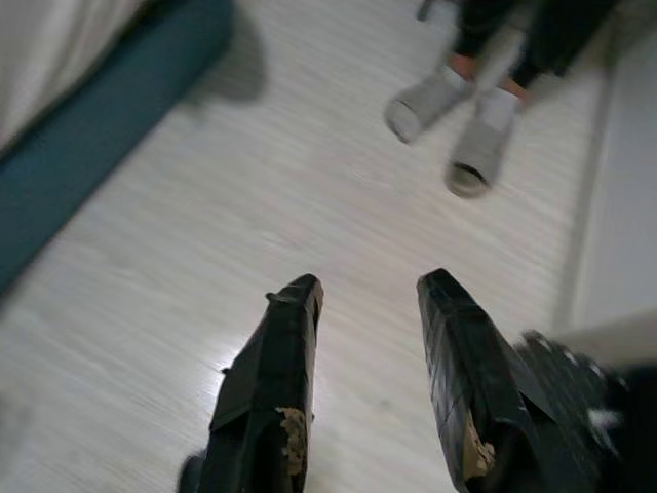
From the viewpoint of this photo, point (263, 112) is 36.7 inches away.
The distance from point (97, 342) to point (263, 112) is 22.4 inches.
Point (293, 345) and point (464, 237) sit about 33.9 inches from each other.
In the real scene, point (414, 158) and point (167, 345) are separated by 24.9 inches, point to point.
